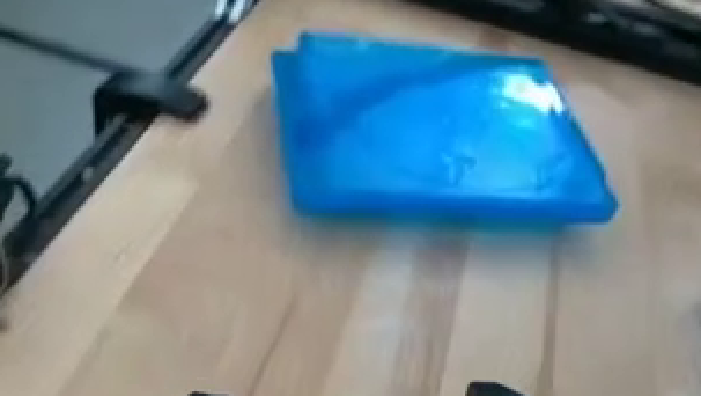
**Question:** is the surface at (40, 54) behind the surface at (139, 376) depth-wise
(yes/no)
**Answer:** yes

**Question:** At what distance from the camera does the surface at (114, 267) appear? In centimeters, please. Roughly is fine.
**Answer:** Somewhere near 33 centimetres.

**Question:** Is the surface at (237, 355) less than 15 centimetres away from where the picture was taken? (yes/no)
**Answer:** no

